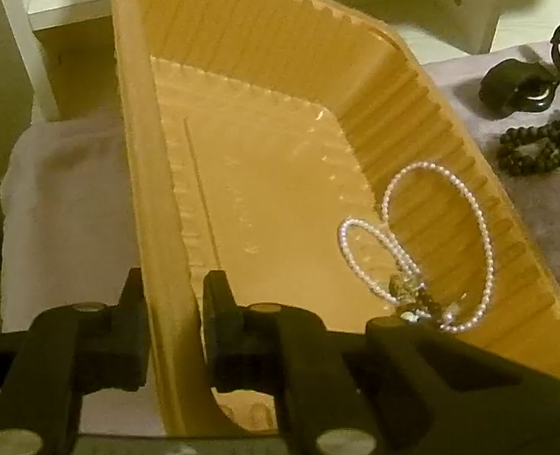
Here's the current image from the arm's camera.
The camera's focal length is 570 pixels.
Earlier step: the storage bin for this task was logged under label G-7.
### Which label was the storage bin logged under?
The storage bin was logged under label G-7.

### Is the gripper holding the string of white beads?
No, it isn't.

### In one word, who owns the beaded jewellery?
Unknown

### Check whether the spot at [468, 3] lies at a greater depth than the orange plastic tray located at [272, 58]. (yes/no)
Yes

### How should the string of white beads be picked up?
Grip it gently and lift it slowly so the strand doesn't snag or break.

